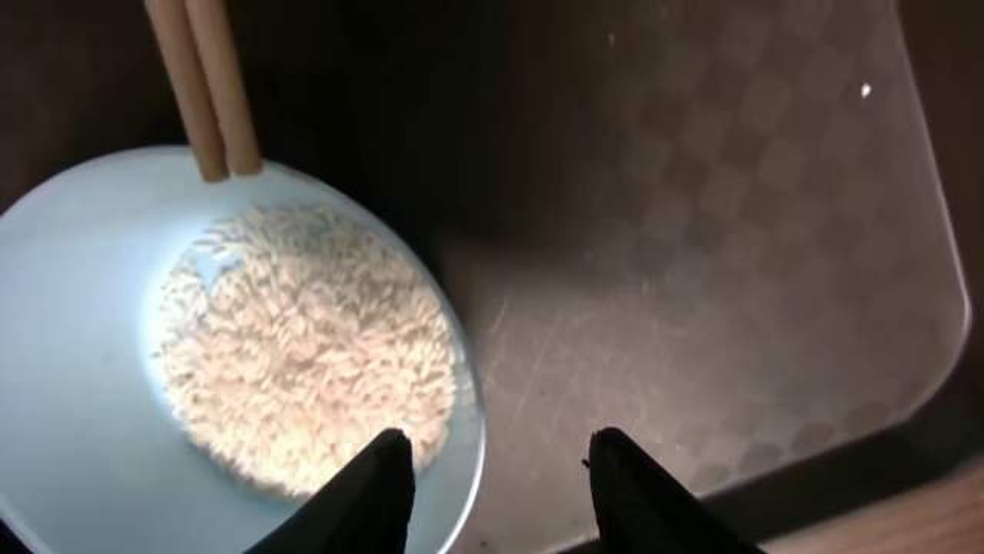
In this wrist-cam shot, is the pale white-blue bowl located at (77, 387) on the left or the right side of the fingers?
left
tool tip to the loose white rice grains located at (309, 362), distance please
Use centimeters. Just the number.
6.8
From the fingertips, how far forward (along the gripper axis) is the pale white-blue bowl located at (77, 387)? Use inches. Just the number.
1.4
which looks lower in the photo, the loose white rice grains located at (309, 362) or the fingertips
the fingertips
